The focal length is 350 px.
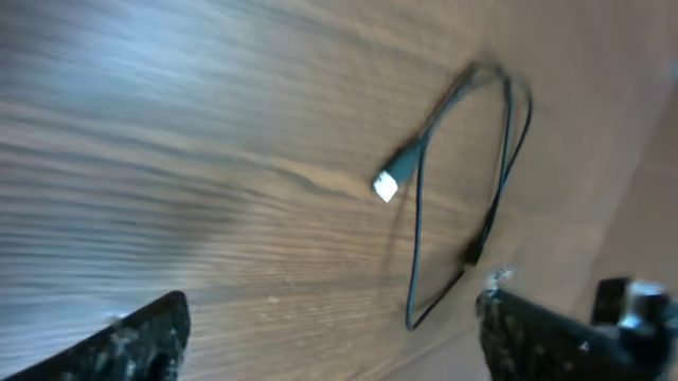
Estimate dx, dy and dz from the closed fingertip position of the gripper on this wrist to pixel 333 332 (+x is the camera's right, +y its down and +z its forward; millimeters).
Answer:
(-4, 70, 158)

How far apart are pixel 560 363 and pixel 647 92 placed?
0.794 m

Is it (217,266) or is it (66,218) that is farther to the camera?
(217,266)

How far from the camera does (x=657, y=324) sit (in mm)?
249

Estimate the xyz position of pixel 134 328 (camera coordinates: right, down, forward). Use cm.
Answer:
(-4.3, 2.8, 7.1)

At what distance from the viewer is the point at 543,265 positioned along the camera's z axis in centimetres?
55.0

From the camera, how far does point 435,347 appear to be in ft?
1.251

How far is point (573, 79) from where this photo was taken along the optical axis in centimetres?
38.7

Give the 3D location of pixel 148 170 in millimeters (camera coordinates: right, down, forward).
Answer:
(-78, -8, 139)

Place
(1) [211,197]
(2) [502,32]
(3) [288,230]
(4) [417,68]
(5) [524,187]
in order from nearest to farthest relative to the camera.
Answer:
(1) [211,197] < (3) [288,230] < (4) [417,68] < (2) [502,32] < (5) [524,187]

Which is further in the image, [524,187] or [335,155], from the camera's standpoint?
[524,187]

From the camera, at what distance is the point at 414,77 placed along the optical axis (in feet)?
0.721

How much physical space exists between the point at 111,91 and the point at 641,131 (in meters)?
0.903

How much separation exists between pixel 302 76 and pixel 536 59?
0.256m

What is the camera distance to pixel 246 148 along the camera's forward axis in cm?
16.3

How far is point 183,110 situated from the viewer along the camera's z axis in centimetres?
14.0

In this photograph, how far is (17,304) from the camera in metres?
0.126

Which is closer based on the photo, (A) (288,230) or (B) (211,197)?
(B) (211,197)

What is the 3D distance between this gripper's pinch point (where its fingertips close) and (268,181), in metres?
0.097

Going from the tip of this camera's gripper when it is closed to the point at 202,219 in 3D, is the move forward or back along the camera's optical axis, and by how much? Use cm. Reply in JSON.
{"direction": "forward", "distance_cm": 6.5}

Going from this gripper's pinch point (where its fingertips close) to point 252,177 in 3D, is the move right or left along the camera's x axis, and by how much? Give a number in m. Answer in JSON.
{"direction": "left", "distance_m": 0.042}

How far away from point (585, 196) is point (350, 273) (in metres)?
0.526

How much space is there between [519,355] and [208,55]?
0.479 feet

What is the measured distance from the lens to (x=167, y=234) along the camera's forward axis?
0.501 ft

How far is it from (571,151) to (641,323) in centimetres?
27.1

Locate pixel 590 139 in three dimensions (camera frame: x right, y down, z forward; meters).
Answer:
(0.361, -0.076, 0.492)

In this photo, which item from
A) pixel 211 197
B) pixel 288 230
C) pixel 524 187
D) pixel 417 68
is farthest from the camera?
pixel 524 187
